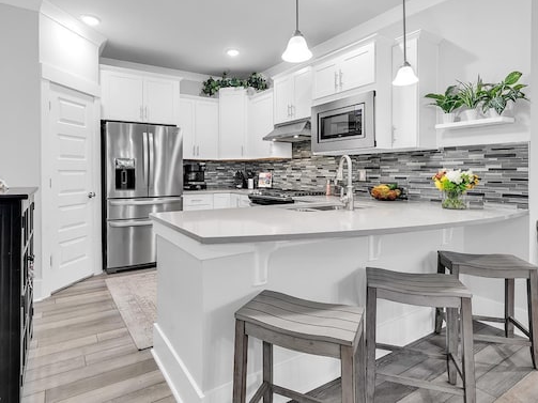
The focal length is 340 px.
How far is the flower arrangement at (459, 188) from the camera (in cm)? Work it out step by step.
Edges: (432, 180), (480, 180)
Actual size ~ 32.7 cm
Apparent size = 480 - 432 = 48 px
Depth = focal length * actual size / apparent size = 340 * 32.7 / 48 = 231.6 cm
